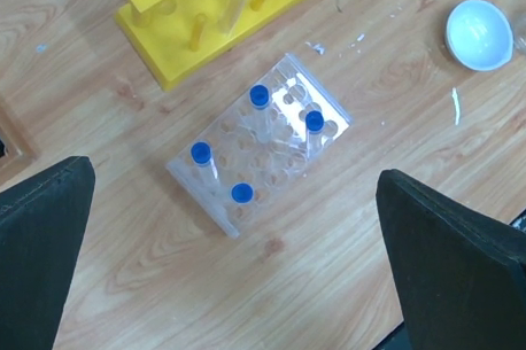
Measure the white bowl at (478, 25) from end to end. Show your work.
Physical size: about 6.4 cm
Edges: (479, 0), (479, 70)
Size in the image = 70 - 0 = 70 px
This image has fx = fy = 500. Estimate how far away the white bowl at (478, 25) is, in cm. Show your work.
Depth = focal length * physical size / size in the image = 500 * 6.4 / 70 = 45.7 cm
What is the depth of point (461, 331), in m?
0.093
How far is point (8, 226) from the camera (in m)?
0.097
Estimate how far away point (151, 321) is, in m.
0.378
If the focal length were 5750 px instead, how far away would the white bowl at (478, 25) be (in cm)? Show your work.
Depth = focal length * physical size / size in the image = 5750 * 6.4 / 70 = 525.7 cm
